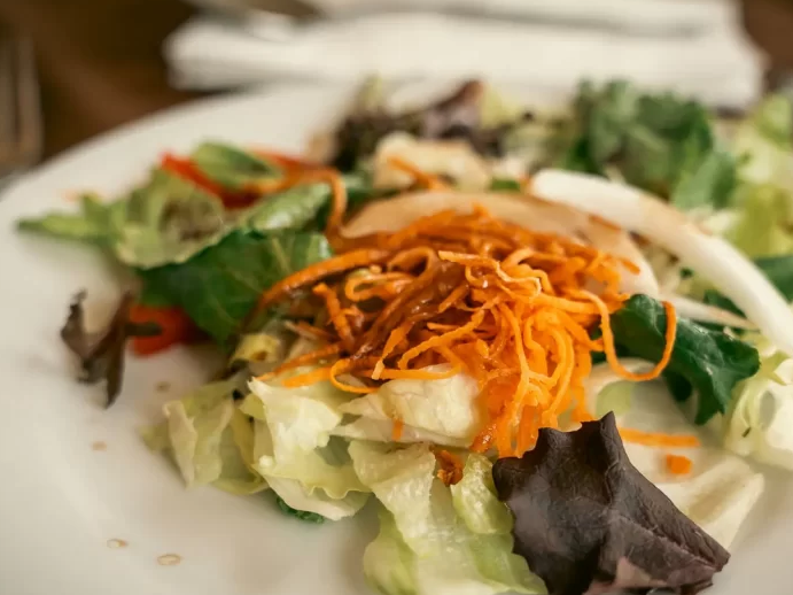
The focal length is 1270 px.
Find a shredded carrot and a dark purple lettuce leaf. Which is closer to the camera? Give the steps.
Shredded carrot: at (472, 319), depth ~ 26.7 cm
Dark purple lettuce leaf: at (600, 519), depth ~ 23.8 cm
Compare the depths: 23.8 < 26.7
Closer: dark purple lettuce leaf
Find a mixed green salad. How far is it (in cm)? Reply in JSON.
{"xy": [491, 334], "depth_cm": 26.8}
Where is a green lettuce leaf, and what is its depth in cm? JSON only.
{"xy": [435, 548], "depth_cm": 24.5}
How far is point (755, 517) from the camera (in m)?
0.256
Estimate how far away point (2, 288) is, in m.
0.309
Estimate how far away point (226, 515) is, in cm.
26.0
